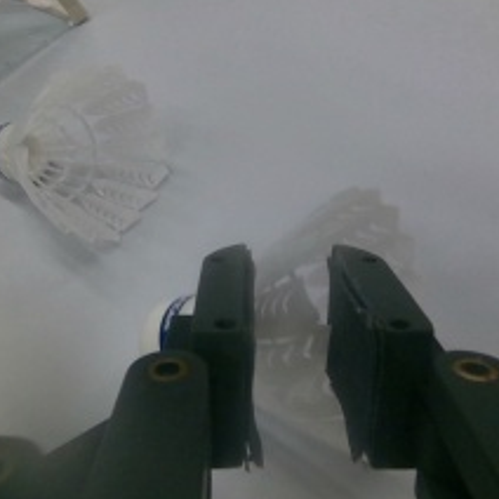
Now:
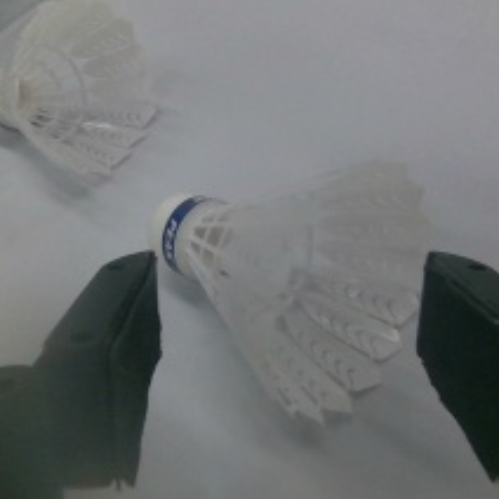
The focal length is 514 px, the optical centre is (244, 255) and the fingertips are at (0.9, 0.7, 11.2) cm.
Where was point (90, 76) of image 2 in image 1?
[102, 133]
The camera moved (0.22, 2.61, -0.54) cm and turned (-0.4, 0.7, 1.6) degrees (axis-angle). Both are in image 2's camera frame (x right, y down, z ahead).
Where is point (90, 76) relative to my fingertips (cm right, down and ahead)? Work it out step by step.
Match in image 1: (102, 133)
Lens distortion: small
Corrected for the turn = (102, 133) rotated by (0.4, -0.7, -1.6) degrees = (92, 133)
Disparity in y = 133 - 76 = 57 px
Pixels from centre = 133 - 255 = -122 px
Depth = (focal length · move down - pixels from centre · move ahead) / disparity = (514 · 2.61 - (-122) · (-0.54)) / 57 = (1341.54 - 65.88) / 57 = 1275.66 / 57 = 22.4 cm
Right of the camera = (x - centre x) · depth / focal length = (90 - 244) · 22.4 / 514 = -6.7 cm
Down from the camera = (y - centre y) · depth / focal length = (76 - 255) · 22.4 / 514 = -7.8 cm
From the fingertips = (right, down, depth) - fingertips = (-6.7, -7.8, 22.4) - (0.9, 0.7, 11.2) = (-7.6, -8.5, 11.2) cm
Between the fingers? no
